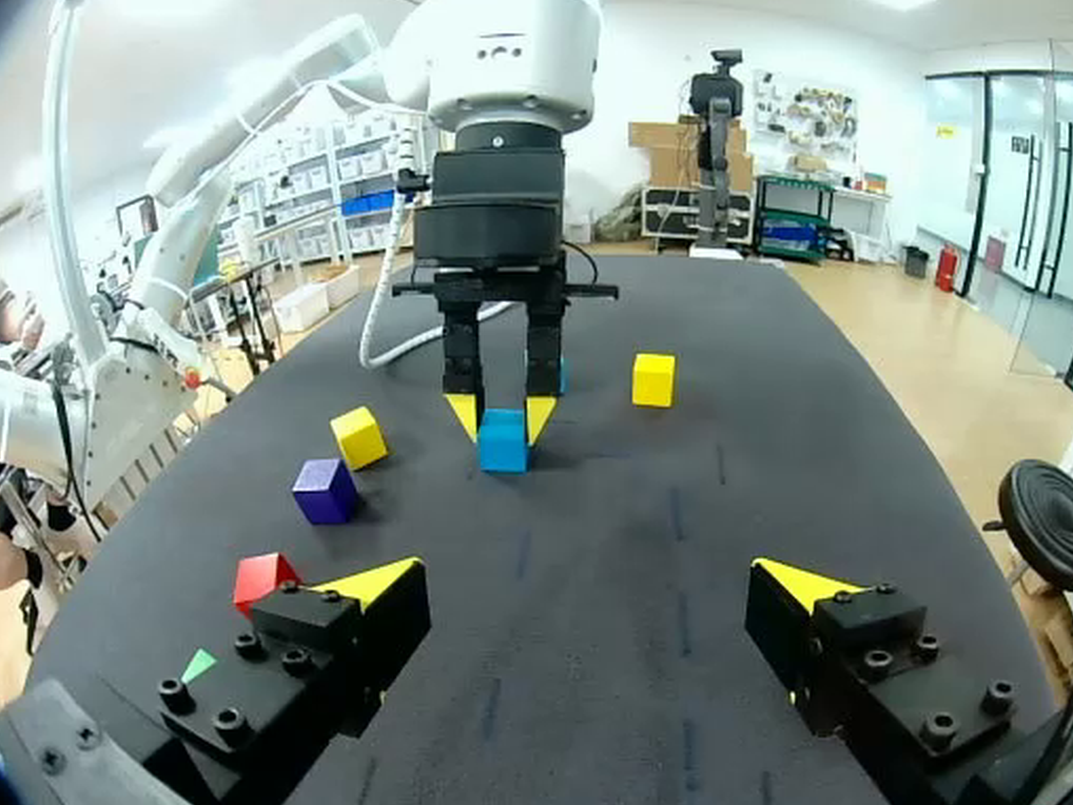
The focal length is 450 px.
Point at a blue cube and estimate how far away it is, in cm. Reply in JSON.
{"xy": [502, 447], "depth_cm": 27.4}
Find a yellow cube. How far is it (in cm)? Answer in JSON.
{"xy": [359, 435], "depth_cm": 27.7}
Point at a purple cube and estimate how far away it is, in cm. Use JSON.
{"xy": [325, 489], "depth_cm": 22.5}
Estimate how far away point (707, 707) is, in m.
0.15
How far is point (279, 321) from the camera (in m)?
2.51
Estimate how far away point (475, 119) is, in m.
0.18
